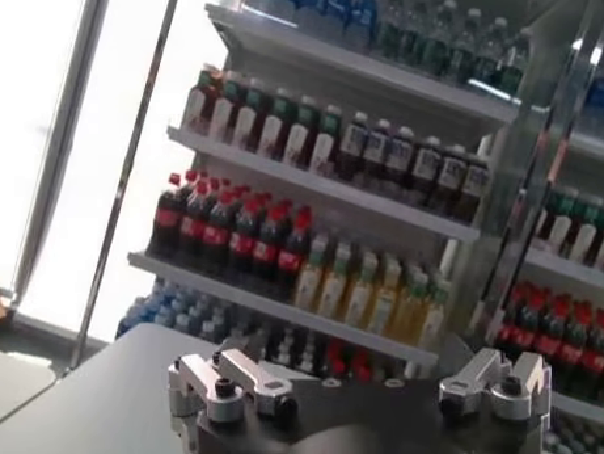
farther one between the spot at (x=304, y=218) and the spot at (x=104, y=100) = The spot at (x=104, y=100).
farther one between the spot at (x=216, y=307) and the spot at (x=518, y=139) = The spot at (x=216, y=307).
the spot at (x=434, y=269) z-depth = 1.28 m.
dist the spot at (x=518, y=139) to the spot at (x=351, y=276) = 0.58 m.
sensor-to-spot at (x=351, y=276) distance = 1.19 m.
